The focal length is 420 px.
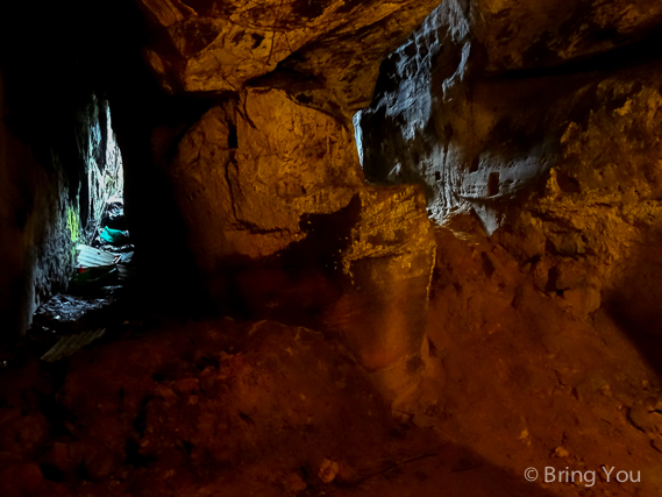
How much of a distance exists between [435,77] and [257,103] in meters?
3.09

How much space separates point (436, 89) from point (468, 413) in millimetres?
3990

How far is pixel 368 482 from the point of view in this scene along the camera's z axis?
280cm

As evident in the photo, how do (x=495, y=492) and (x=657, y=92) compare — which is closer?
(x=495, y=492)

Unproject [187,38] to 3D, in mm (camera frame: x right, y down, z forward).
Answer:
(-956, -1399, 2813)

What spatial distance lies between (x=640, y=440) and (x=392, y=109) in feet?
16.3

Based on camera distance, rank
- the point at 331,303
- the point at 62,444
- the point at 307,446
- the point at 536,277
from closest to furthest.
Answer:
the point at 62,444 → the point at 307,446 → the point at 331,303 → the point at 536,277

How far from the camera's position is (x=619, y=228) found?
13.1ft

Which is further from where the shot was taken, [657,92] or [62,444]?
[657,92]

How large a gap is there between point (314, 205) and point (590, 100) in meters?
2.92

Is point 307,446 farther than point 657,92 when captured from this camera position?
No

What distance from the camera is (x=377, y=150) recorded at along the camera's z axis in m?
6.82

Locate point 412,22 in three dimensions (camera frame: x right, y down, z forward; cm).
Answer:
(67, -187, 349)

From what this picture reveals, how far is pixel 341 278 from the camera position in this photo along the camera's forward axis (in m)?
3.47

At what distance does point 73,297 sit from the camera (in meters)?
5.79

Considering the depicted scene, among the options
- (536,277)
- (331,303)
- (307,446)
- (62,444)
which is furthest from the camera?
(536,277)

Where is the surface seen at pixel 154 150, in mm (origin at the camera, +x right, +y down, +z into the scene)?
(-1559, -861, 3710)

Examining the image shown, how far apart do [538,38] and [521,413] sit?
3768mm

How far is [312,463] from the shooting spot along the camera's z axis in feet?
9.39

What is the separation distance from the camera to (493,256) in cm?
458

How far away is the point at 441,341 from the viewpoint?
13.3 ft

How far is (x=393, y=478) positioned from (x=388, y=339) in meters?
1.11

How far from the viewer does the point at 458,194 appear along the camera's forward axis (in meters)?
5.41
